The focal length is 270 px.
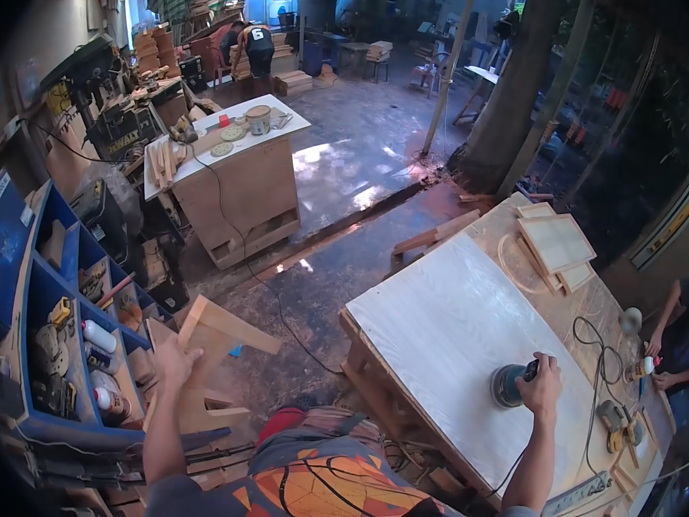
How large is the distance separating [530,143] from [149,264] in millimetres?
2925

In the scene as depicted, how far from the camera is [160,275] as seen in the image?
4.044 feet

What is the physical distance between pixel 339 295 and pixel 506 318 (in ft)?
3.539

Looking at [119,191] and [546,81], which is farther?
[546,81]

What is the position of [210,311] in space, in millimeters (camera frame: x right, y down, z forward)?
(-291, 115, 516)

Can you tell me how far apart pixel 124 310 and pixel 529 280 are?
5.527ft

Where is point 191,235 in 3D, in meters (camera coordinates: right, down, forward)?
(-1.211, -0.176, 1.843)

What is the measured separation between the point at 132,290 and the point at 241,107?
116.9 cm

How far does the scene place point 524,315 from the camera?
66.3 centimetres

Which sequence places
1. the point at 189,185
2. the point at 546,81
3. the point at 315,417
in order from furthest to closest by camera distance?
the point at 546,81 > the point at 189,185 > the point at 315,417

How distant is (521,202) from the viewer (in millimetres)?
981

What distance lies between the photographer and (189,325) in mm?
477

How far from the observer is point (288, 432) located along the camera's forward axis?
475 mm

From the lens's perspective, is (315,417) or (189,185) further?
(189,185)

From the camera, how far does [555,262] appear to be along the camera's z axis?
71.4 centimetres

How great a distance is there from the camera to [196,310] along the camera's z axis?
1.637ft

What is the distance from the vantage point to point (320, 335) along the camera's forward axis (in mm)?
1543

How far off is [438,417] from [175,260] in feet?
5.911

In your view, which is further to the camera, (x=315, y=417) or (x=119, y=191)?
(x=119, y=191)

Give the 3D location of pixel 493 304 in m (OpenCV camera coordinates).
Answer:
(0.431, 0.138, 0.677)

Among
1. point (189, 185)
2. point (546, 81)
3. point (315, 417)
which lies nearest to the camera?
point (315, 417)

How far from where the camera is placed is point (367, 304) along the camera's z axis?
0.669 metres

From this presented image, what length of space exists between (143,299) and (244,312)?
650 millimetres
